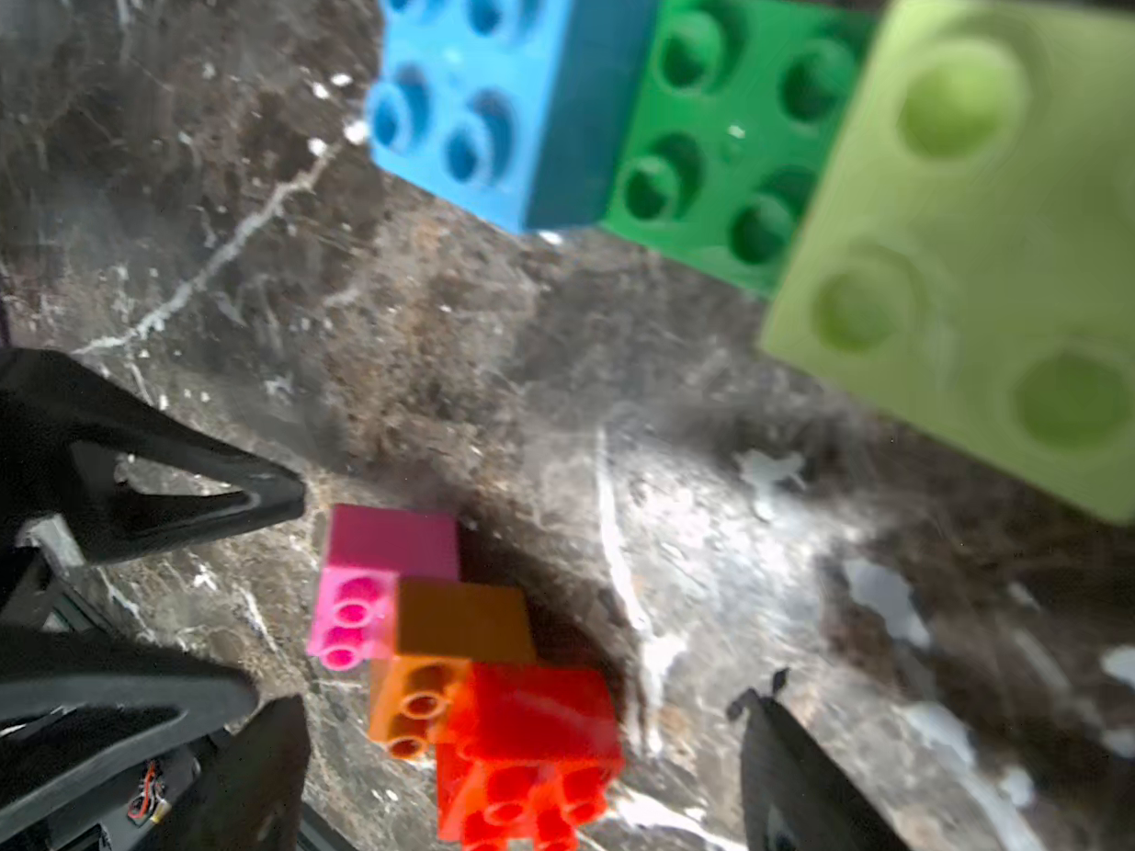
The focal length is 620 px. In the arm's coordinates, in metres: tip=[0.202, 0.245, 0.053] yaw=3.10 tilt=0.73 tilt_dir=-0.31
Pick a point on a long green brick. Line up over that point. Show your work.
Long green brick: at (1097, 191)
Spot straight below the gripper: (657, 590)
Gap right in the image ≈ 0.052 m
Gap up in the image ≈ 0.074 m
Image right, in the arm's axes = (cos(yaw), sin(yaw)) = (cos(3.10), sin(3.10)) = (-0.999, 0.042)
Image up, in the arm's axes = (-sin(yaw), cos(yaw)) = (-0.042, -0.999)
Move = gap right × image right + gap up × image up = 0.052 × (-0.999, 0.042) + 0.074 × (-0.042, -0.999) = (-0.055, -0.072) m
Goal = tip + move = (0.202, 0.245) + (-0.055, -0.072) = (0.147, 0.173) m
Length of the move = √((-0.055)² + (-0.072)²) = 0.091 m
Already lined up (within 0.02 m)? 0.091 ≥ 0.02, so no
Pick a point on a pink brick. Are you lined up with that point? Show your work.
Pink brick: at (387, 544)
Spot straight below the gripper: (657, 590)
Gap right in the image ≈ -0.062 m
Gap up in the image ≈ -0.006 m (measured in the arm's xy plane; from this camera angle, the point appears above the landing spot)
Image right, in the arm's axes = (cos(yaw), sin(yaw)) = (cos(3.10), sin(3.10)) = (-0.999, 0.042)
Image up, in the arm's axes = (-sin(yaw), cos(yaw)) = (-0.042, -0.999)
Move = gap right × image right + gap up × image up = -0.062 × (-0.999, 0.042) + (-0.006) × (-0.042, -0.999) = (0.062, 0.003) m
Goal = tip + move = (0.202, 0.245) + (0.062, 0.003) = (0.264, 0.248) m
Length of the move = √(0.062² + 0.003²) = 0.062 m
Lined up (within 0.02 m)? 0.062 ≥ 0.02, so no
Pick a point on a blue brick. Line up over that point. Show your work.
Blue brick: at (516, 7)
Spot straight below the gripper: (657, 590)
Gap right in the image ≈ -0.001 m
Gap up in the image ≈ 0.092 m
Image right, in the arm's axes = (cos(yaw), sin(yaw)) = (cos(3.10), sin(3.10)) = (-0.999, 0.042)
Image up, in the arm's axes = (-sin(yaw), cos(yaw)) = (-0.042, -0.999)
Move = gap right × image right + gap up × image up = -0.001 × (-0.999, 0.042) + 0.092 × (-0.042, -0.999) = (-0.003, -0.092) m
Goal = tip + move = (0.202, 0.245) + (-0.003, -0.092) = (0.199, 0.153) m
Length of the move = √((-0.003)² + (-0.092)²) = 0.092 m
Already lined up (within 0.02 m)? 0.092 ≥ 0.02, so no
